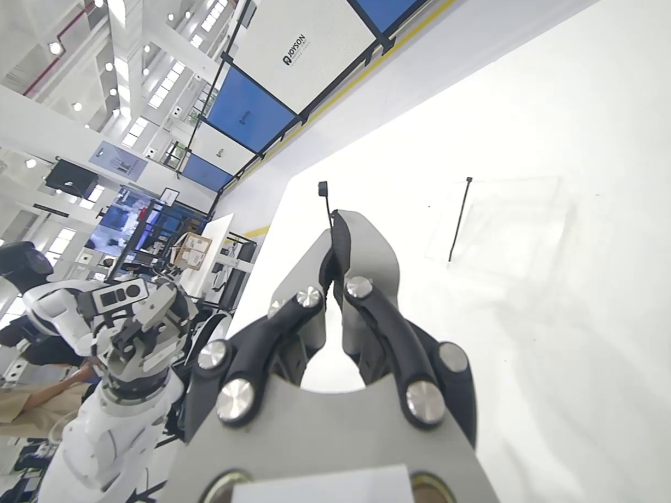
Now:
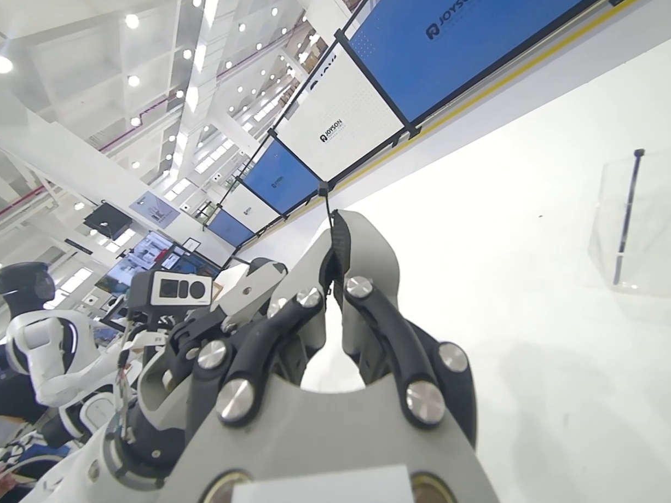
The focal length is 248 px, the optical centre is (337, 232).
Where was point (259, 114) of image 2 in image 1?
[207, 20]
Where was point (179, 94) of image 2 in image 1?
[98, 2]
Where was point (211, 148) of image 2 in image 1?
[160, 74]
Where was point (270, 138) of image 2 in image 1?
[226, 64]
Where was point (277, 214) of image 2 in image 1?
[252, 154]
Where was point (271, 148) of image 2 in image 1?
[229, 77]
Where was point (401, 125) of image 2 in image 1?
[373, 36]
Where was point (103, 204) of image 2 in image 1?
[58, 161]
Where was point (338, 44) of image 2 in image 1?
out of view
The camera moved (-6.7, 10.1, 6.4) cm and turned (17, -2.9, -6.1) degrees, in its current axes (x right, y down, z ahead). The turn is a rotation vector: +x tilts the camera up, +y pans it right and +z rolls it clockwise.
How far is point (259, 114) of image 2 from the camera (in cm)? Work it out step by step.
In image 1: (207, 20)
Lens distortion: small
Without the rotation = (207, 20) rotated by (-17, 2.9, 6.1) degrees = (259, 118)
Shift in y = 118 − 114 = 4 px, too small to triangulate
Estimated depth ≈ 626.3 cm
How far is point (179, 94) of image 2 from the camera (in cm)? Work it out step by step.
In image 1: (98, 2)
Lens distortion: too large to triangulate
Estimated depth ≈ 596.2 cm
